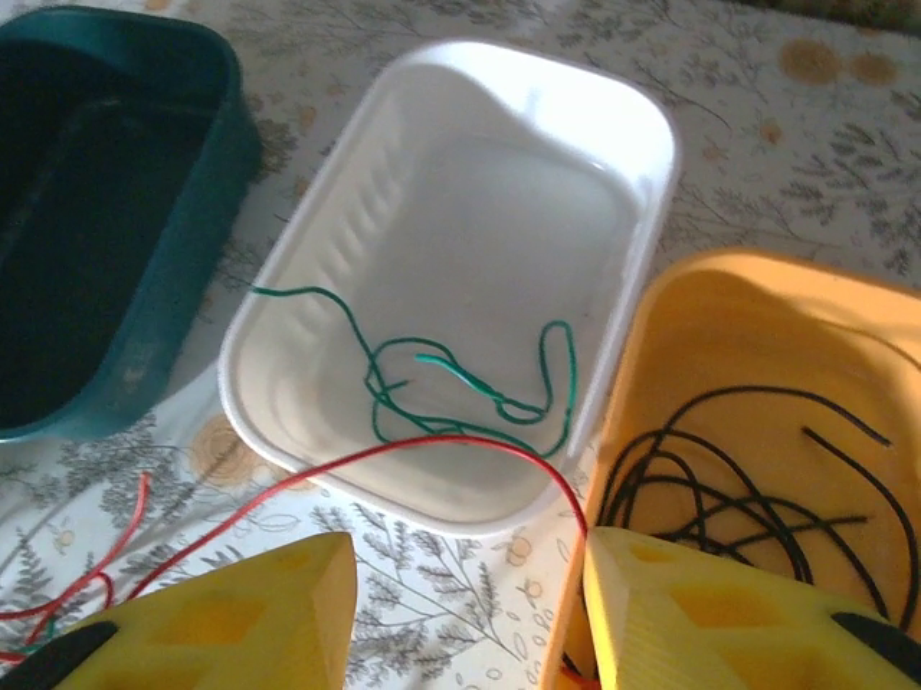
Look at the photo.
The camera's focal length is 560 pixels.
How far past the fingertips, in the pointing direction, is the teal tray at (170, 293)?
Answer:
19.7 cm
The teal tray at (170, 293): left or right of the hand?
Answer:
Left
Give the lateral move that would center the gripper on the orange tray at (749, 327).
Answer:
15.0 cm to the right
The orange tray at (749, 327): still ahead of the fingertips after they advance 9 cm in the direction they face?
Answer:
Yes
